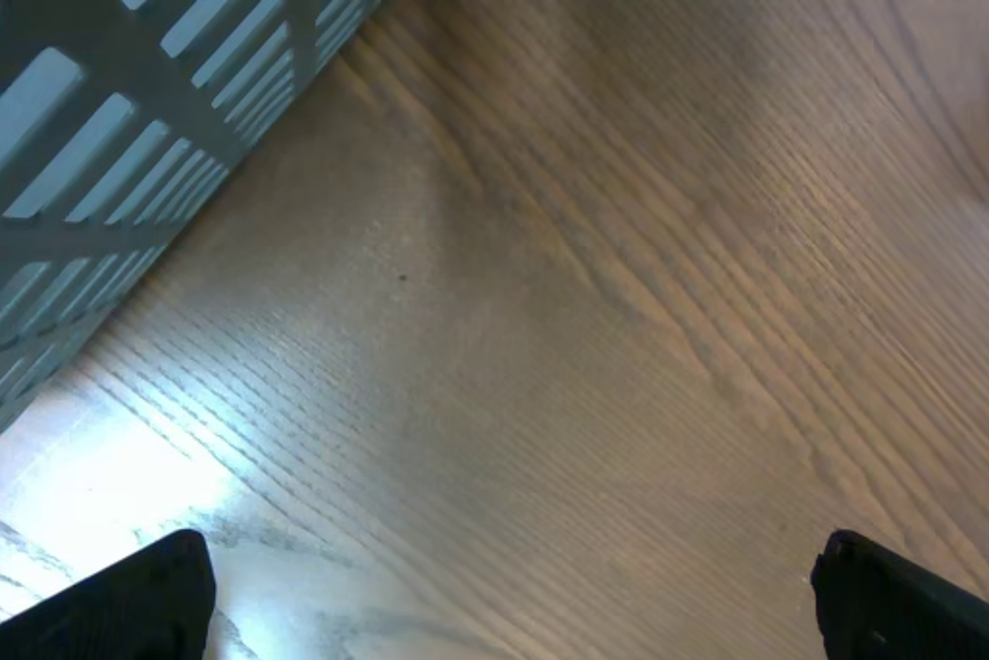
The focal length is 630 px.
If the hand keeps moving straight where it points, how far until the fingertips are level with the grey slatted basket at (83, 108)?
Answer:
Approximately 47mm.
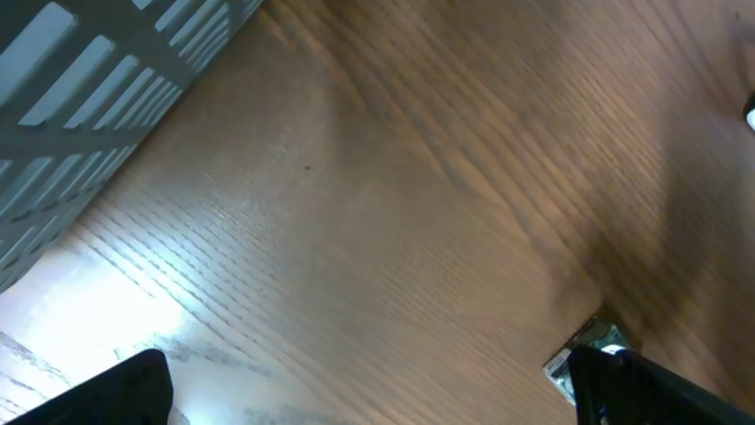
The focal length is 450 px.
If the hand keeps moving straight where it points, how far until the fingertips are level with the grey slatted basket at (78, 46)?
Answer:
Approximately 48mm.
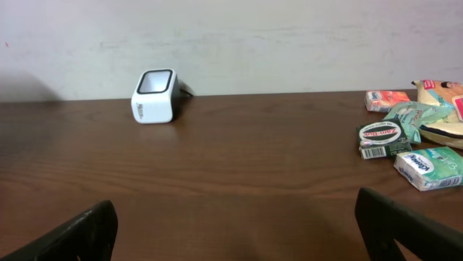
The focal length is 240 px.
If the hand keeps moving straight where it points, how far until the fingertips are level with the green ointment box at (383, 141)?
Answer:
Approximately 240mm.
